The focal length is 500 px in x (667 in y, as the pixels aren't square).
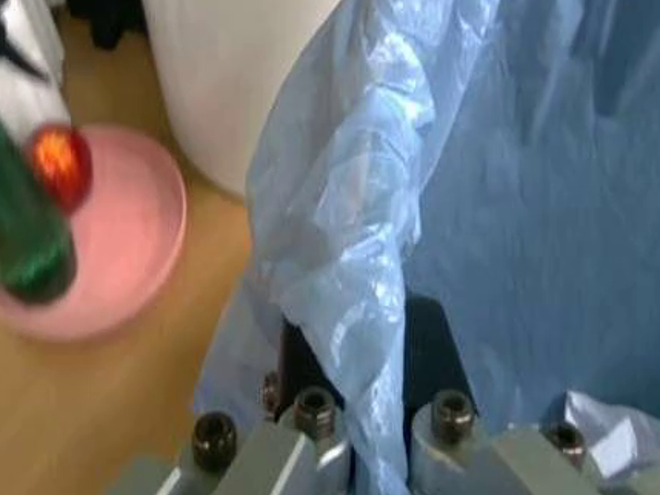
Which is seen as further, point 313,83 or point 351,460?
point 313,83

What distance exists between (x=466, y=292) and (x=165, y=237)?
0.38 meters

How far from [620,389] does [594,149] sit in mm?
93

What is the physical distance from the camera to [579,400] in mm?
244

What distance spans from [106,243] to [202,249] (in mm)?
101

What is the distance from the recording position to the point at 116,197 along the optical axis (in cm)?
54.5

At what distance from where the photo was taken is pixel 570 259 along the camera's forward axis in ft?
0.74

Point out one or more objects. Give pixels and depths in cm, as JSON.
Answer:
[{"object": "spray bottle", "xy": [2, 203], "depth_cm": 41.8}, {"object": "pink dish", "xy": [119, 260], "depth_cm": 51.0}]

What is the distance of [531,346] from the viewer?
0.806 ft

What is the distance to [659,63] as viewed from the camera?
0.19 meters

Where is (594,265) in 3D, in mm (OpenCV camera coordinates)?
(118, 6, 224)

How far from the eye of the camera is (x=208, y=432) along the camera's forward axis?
0.09 m

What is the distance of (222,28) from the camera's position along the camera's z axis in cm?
44.3

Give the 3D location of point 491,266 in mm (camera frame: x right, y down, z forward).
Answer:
(74, 7, 231)

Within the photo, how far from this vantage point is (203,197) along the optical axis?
0.57 metres

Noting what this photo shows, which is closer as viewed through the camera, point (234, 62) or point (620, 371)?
point (620, 371)

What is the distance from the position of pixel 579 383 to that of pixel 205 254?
0.40m

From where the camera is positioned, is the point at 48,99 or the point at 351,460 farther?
the point at 48,99
